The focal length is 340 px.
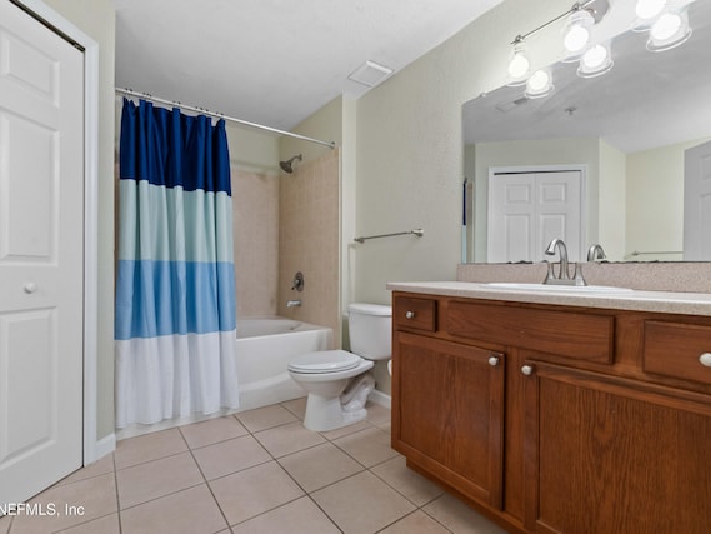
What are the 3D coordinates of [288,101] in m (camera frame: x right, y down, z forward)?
(-0.53, -1.28, 2.66)

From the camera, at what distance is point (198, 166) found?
204 centimetres

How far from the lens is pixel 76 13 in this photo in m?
1.48

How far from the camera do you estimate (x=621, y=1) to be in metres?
1.33

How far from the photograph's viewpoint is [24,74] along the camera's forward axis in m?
1.29

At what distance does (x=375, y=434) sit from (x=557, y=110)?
1.82m

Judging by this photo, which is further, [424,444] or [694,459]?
[424,444]

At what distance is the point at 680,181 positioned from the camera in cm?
121

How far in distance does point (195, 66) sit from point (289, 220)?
1415mm

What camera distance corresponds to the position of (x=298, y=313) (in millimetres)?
3055

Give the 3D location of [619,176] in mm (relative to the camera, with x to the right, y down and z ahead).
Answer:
(996, -341, 1334)

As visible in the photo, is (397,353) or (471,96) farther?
(471,96)

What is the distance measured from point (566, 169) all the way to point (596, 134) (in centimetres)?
16

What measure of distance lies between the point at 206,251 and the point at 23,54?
1.13 m

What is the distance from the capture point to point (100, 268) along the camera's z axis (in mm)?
1607

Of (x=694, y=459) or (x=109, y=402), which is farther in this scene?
(x=109, y=402)

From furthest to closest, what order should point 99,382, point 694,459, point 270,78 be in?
point 270,78 > point 99,382 > point 694,459

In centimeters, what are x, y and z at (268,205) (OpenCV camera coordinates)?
(-86, -60, 335)

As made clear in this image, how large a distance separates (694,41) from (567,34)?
1.32 ft

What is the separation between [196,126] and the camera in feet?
6.81

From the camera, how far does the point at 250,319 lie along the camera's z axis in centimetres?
319

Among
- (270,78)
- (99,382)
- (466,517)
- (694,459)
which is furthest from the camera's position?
(270,78)

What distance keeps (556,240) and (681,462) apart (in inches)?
30.8
